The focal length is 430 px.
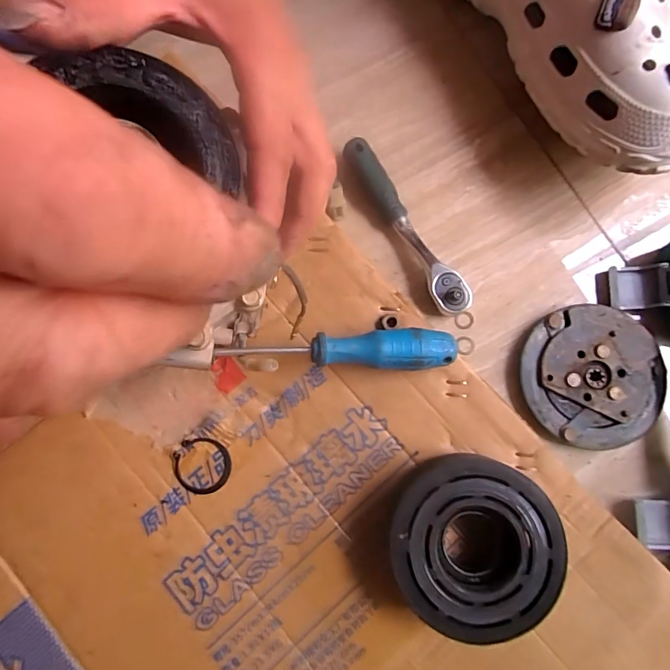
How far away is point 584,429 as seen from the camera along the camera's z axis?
0.989ft

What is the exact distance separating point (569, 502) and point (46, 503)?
1.168 feet

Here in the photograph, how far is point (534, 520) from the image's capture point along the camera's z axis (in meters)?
0.258

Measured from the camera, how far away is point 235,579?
289 mm

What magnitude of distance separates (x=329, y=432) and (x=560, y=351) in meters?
0.173

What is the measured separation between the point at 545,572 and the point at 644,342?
172mm

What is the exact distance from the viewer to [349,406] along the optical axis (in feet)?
1.010

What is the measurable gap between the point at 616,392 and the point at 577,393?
26 millimetres

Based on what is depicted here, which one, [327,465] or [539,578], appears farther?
[327,465]

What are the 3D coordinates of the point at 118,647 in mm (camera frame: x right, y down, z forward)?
(-141, 203, 282)

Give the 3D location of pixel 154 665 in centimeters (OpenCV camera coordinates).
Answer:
(-11.7, 21.3, 28.0)

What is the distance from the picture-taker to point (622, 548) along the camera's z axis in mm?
285

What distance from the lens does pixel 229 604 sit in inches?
11.26

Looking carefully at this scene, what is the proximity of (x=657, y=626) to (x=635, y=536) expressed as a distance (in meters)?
0.052

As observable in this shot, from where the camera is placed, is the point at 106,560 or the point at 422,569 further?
the point at 106,560

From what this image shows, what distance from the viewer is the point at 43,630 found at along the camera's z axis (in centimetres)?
28.6

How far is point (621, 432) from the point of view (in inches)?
11.81

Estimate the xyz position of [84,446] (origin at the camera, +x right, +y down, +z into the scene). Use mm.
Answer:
(-172, 77, 299)

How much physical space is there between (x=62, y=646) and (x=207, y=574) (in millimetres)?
103

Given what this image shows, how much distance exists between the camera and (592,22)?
0.263 meters

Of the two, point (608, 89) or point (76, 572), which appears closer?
point (608, 89)
